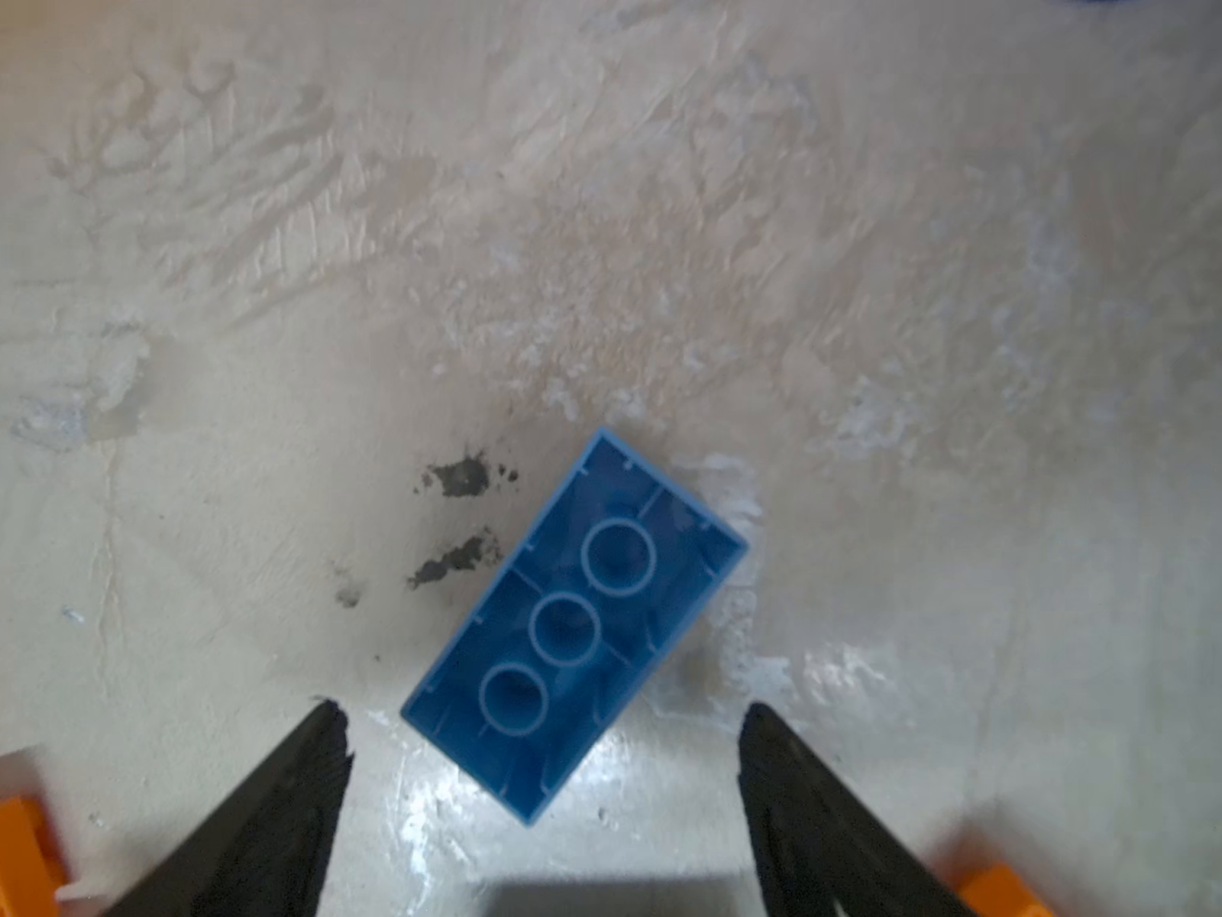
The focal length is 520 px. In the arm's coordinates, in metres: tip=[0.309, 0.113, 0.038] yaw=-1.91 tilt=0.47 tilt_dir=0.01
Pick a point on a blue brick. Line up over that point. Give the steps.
Blue brick: pixel (573, 627)
Spot straight below the gripper: (544, 722)
Gap right in the image ≈ 0.006 m
Gap up in the image ≈ 0.017 m
Image right, in the arm's axes = (cos(yaw), sin(yaw)) = (cos(-1.91), sin(-1.91)) = (-0.333, -0.943)
Image up, in the arm's axes = (-sin(yaw), cos(yaw)) = (0.943, -0.333)
Move = gap right × image right + gap up × image up = 0.006 × (-0.333, -0.943) + 0.017 × (0.943, -0.333) = (0.014, -0.011) m
Target = tip + move = (0.309, 0.113) + (0.014, -0.011) = (0.323, 0.102) m
Length of the move = √(0.014² + (-0.011)²) = 0.018 m
Lined up before moving (within 0.02 m)? 0.018 < 0.02, so yes
